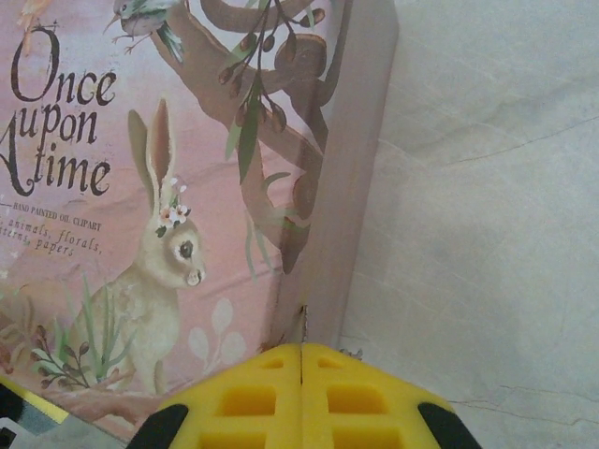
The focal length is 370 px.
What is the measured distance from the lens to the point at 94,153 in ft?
0.368

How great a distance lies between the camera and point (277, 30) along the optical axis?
0.302ft

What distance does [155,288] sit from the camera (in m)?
0.101

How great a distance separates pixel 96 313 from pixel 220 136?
0.065 meters

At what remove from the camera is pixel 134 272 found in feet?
0.341

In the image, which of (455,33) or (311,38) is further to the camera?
(455,33)

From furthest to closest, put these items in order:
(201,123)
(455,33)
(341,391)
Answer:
(455,33)
(201,123)
(341,391)

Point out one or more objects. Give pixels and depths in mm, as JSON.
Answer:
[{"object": "key", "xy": [304, 324], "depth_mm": 112}]

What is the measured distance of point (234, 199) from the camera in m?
0.093

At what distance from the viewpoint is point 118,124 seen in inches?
4.28

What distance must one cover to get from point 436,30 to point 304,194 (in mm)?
117

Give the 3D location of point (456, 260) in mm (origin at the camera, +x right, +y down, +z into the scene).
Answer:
(66, 14, 151)

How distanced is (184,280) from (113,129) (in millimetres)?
51

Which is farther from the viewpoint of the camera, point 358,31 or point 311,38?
point 358,31

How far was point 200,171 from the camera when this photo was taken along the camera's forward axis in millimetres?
97

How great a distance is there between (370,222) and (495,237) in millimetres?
51

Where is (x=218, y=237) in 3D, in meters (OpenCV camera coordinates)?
(-0.020, 0.003, 0.094)

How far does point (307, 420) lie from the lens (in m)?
0.060
